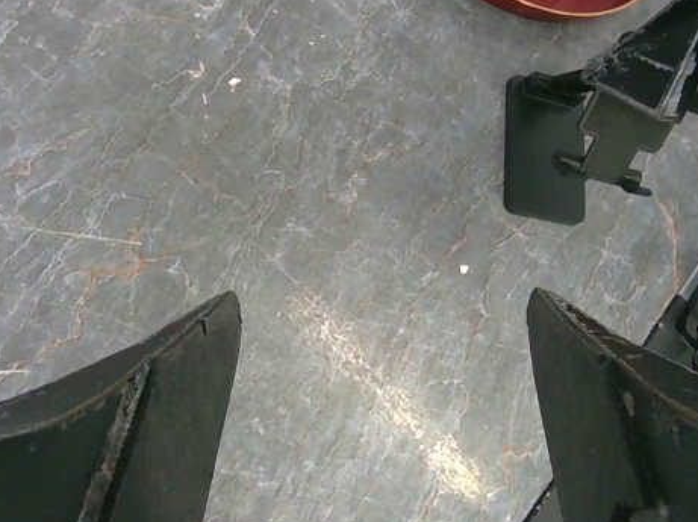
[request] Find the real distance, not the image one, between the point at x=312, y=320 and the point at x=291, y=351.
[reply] 2.4 cm
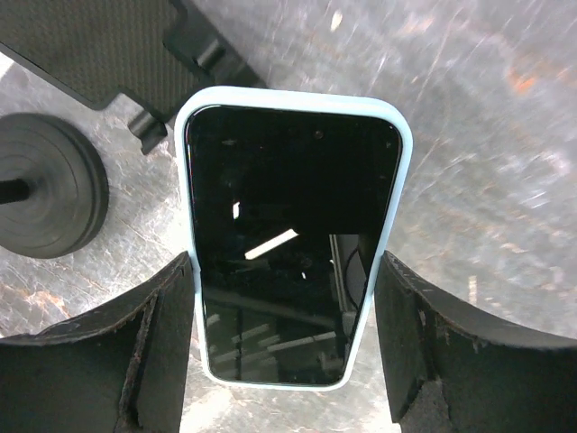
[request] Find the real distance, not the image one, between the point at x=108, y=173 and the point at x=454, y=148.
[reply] 25.4 cm
